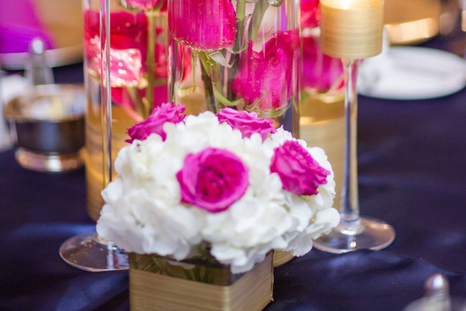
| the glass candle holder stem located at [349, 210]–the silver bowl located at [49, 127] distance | 36 centimetres |
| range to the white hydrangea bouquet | 84 centimetres |
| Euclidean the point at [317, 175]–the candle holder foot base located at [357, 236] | 25 centimetres |
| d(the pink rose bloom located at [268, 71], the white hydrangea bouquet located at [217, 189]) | 20 centimetres |
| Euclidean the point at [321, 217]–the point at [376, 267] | 15 centimetres |
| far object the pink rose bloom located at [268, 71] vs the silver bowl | the silver bowl |
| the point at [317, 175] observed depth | 87 centimetres |
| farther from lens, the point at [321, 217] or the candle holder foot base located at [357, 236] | the candle holder foot base located at [357, 236] |
